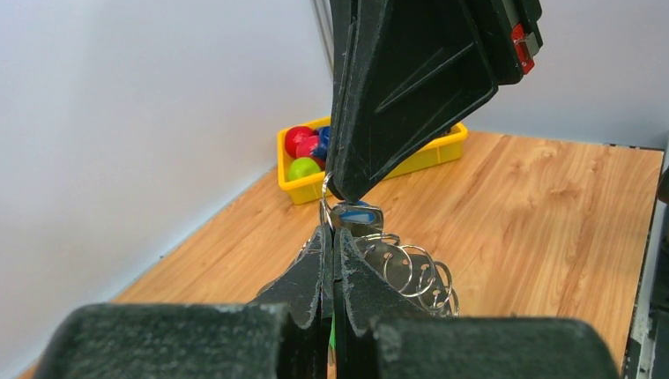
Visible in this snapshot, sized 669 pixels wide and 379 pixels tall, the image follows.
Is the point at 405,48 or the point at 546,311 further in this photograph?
the point at 546,311

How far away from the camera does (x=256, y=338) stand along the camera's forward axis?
0.107 feet

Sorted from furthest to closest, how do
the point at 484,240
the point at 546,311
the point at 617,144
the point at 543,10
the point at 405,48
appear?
1. the point at 617,144
2. the point at 543,10
3. the point at 484,240
4. the point at 546,311
5. the point at 405,48

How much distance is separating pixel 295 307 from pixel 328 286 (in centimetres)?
1.6

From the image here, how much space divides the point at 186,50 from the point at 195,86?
2.66 inches

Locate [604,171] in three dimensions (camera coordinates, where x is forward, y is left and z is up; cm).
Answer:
(62.5, -44.8, 3.0)

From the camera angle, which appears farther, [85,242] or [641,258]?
[85,242]

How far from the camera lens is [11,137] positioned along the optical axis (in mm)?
547

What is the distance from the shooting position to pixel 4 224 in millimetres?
560

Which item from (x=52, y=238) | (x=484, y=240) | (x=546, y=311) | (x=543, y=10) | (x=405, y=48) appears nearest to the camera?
(x=405, y=48)

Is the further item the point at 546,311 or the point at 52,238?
the point at 52,238

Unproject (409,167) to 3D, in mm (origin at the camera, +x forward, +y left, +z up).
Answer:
(744, -146, 42)

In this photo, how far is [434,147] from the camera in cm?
71.4

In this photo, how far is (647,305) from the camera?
43.4cm

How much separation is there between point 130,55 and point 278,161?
12.80 inches

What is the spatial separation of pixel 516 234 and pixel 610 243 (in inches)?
4.60

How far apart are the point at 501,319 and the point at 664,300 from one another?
0.55 m

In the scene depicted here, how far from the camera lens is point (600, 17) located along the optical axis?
62.6 cm

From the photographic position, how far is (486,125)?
867mm

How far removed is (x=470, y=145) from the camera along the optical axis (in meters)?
0.78

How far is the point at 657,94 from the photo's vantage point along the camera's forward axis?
0.64 meters

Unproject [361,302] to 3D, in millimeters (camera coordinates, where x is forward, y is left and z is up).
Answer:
(79, -6, -23)

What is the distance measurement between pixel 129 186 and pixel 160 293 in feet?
0.66
